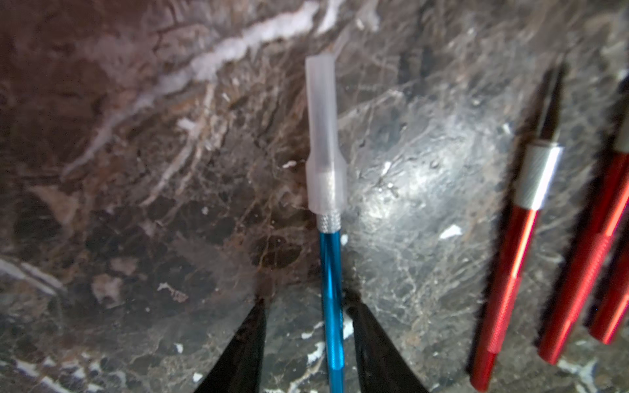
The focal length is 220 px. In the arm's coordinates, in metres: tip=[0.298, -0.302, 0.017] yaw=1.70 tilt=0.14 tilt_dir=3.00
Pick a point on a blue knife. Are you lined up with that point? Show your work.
Blue knife: pixel (331, 289)
Where the gripper would land: (308, 310)
Error right in the picture ≈ 0.009 m
Error up in the picture ≈ 0.016 m
Picture right, in the arm's axes = (cos(yaw), sin(yaw)) = (cos(1.70), sin(1.70)) = (-0.129, 0.992)
Picture up, in the arm's axes = (-sin(yaw), cos(yaw)) = (-0.992, -0.129)
Move = error right × picture right + error up × picture up = 0.009 × (-0.129, 0.992) + 0.016 × (-0.992, -0.129) = (-0.017, 0.007) m
Target = tip + move = (0.298, -0.302) + (-0.017, 0.007) = (0.281, -0.295) m
Distance to move = √((-0.017)² + 0.007²) = 0.018 m
Lined up (within 0.02 m)? 0.018 < 0.02, so yes
